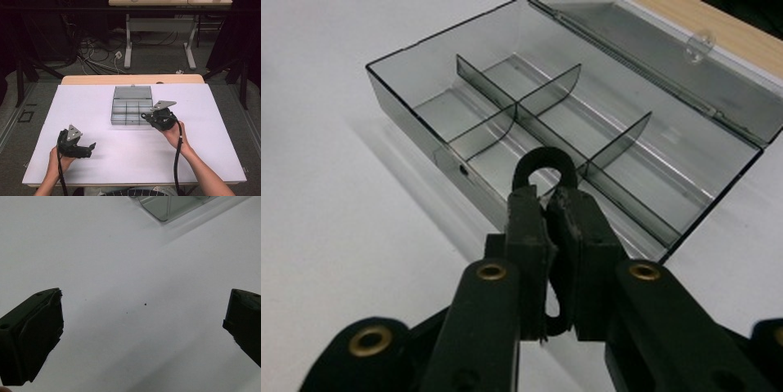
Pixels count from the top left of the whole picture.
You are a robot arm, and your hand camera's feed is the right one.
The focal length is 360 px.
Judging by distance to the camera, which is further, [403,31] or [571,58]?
[403,31]

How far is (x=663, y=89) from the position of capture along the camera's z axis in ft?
0.667

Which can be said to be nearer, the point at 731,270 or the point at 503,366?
the point at 503,366

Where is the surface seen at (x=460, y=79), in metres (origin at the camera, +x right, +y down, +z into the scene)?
(-0.044, -0.085, 0.256)

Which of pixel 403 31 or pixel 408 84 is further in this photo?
pixel 403 31

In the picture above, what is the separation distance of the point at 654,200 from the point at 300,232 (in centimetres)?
20.1

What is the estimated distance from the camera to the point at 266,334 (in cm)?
16.1

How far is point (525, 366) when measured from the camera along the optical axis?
0.161 meters

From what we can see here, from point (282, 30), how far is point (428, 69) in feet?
0.490

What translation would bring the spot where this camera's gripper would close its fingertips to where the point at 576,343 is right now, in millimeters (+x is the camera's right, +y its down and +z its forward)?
(18, 62, 55)

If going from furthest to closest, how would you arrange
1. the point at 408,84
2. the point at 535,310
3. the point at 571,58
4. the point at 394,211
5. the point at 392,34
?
the point at 392,34 > the point at 571,58 > the point at 408,84 > the point at 394,211 > the point at 535,310

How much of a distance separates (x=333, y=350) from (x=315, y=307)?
135mm

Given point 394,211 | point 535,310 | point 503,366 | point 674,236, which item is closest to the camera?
point 503,366

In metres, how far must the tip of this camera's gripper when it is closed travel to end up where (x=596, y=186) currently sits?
0.101

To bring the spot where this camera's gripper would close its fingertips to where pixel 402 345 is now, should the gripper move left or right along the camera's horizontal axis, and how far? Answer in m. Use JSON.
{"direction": "left", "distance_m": 0.027}

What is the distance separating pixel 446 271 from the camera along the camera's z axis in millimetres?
182

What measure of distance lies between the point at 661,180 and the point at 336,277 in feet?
0.629

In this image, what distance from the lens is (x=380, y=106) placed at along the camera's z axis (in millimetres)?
223

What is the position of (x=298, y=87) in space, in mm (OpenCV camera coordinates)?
(-158, -77, 247)

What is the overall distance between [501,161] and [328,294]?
11.9 cm

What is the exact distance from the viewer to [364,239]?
0.621 feet

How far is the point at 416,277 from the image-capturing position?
0.180 m

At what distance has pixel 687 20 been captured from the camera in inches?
14.29

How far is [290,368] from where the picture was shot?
154 mm

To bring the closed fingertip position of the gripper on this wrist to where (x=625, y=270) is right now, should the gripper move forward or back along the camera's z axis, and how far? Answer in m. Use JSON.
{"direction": "back", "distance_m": 0.040}

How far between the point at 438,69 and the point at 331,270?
14.0 centimetres

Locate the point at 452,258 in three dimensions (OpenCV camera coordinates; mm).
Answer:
(-37, 33, 187)
